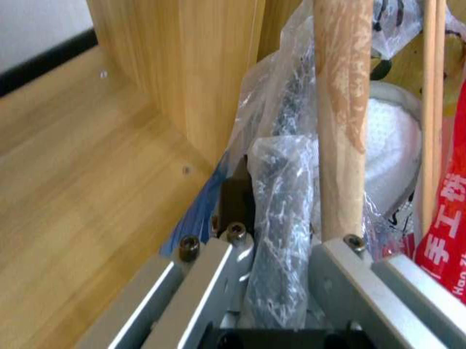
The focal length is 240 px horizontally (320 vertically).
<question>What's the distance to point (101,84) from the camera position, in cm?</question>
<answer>About 45.9 cm</answer>
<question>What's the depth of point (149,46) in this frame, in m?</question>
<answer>About 0.370 m</answer>
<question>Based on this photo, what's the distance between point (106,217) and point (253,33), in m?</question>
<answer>About 0.279 m</answer>
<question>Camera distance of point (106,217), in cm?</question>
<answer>About 34.7 cm</answer>
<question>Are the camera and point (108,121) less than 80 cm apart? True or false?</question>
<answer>True</answer>
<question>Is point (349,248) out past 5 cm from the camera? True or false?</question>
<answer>True</answer>
